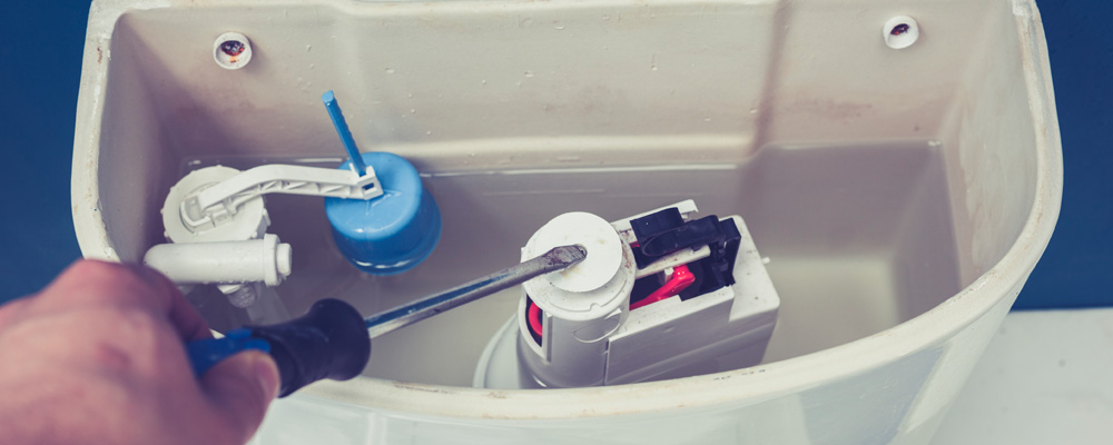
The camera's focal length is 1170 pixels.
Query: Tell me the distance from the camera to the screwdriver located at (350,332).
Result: Roughly 40.1 centimetres.
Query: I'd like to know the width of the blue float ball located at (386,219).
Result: I'd estimate 5.9 centimetres.
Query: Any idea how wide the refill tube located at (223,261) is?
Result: Just about 1.8 centimetres.
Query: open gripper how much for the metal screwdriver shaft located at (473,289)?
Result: Around 0.7 centimetres across.
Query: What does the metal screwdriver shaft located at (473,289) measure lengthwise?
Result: I'd put the metal screwdriver shaft located at (473,289) at 9.2 centimetres.
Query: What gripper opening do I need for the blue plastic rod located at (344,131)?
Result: Close to 0.5 centimetres.
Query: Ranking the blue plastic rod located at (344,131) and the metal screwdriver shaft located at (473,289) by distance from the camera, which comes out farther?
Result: That would be the blue plastic rod.
